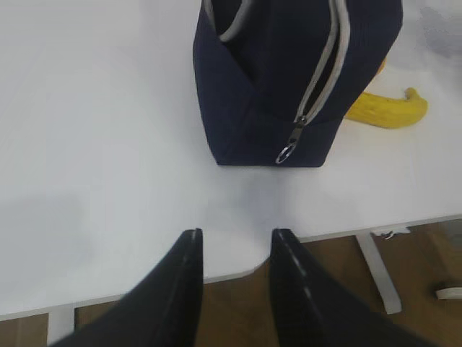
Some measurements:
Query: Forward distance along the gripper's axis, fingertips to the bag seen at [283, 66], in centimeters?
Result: 20.8 centimeters.
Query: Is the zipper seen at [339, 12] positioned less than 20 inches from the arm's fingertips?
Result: Yes.
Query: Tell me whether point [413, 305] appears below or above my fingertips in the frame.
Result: Below.
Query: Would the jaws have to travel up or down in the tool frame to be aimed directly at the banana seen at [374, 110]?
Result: Down.
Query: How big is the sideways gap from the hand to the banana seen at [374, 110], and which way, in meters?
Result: Right by 0.193 meters.
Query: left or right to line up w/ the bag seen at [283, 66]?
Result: Right.
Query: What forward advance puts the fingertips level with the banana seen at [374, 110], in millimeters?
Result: 389 millimeters.
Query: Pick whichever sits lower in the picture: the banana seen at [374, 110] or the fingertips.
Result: The fingertips.
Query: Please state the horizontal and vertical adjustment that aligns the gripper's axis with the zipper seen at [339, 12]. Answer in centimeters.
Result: Right by 7.9 centimeters / up by 8.4 centimeters.
